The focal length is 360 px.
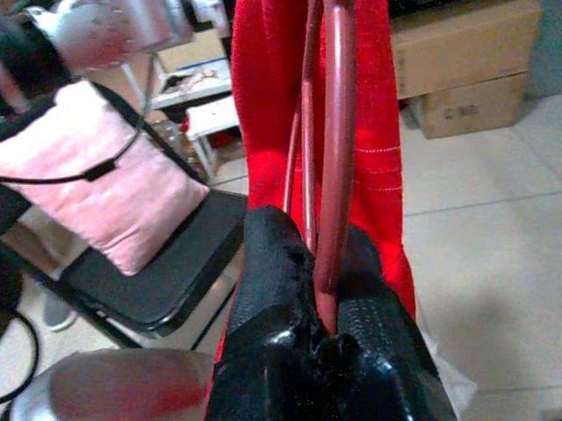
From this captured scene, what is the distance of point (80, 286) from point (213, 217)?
35.8 centimetres

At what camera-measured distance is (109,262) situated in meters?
0.868

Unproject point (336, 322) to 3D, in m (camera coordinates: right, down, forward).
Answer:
(0.010, 0.021, 0.062)

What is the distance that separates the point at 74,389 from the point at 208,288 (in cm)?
49.2

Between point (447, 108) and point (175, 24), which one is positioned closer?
point (175, 24)

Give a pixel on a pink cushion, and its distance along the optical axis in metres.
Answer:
[113, 183], 0.763 metres

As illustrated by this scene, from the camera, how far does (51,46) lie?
0.253 metres

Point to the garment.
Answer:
[387, 132]

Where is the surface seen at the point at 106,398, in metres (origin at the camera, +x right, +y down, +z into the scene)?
(-0.139, 0.155, 0.284)

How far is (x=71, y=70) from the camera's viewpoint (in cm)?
26.6

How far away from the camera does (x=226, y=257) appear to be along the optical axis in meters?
0.781

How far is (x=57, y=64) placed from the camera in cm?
25.9

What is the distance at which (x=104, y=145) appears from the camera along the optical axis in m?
0.758

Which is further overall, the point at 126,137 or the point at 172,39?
the point at 126,137

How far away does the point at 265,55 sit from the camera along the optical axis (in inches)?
5.47

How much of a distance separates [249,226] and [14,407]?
291 mm

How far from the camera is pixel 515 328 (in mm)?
822

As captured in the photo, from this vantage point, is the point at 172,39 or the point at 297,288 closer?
the point at 297,288

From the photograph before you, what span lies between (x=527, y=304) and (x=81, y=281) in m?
1.078
